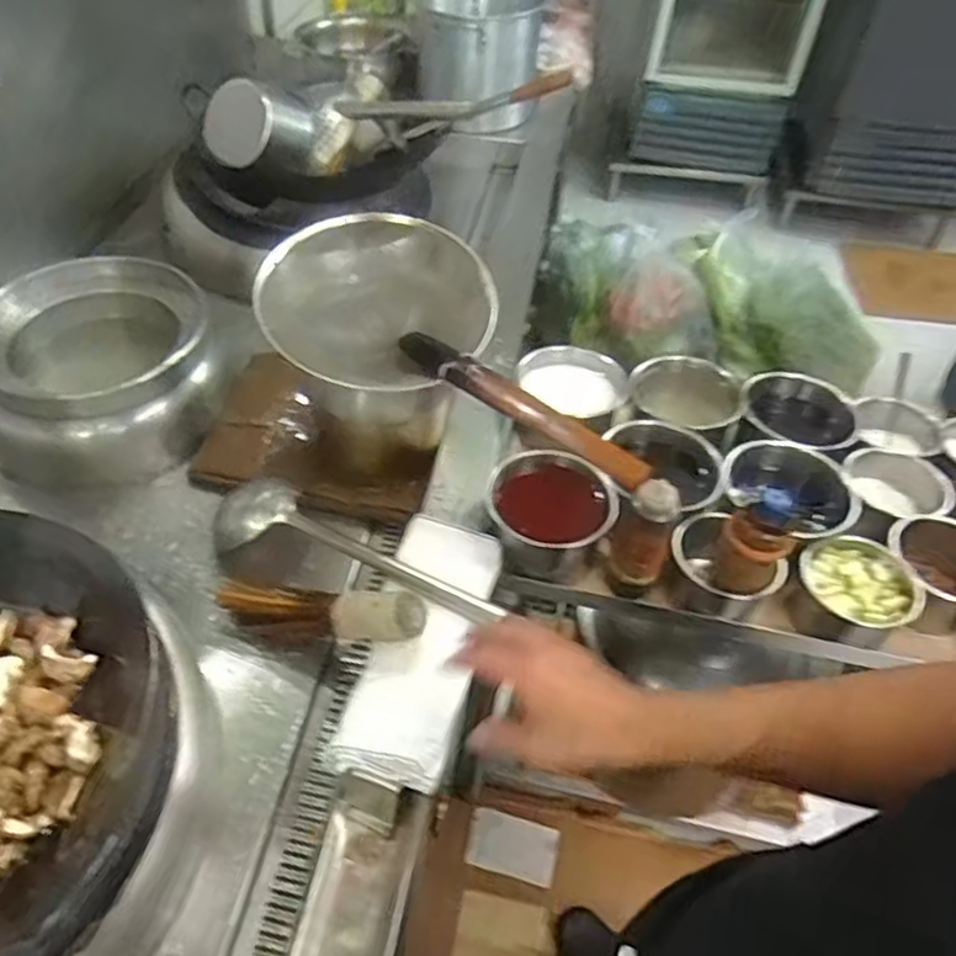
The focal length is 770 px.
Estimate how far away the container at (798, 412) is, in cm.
112.4
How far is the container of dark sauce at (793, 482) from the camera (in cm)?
101.3
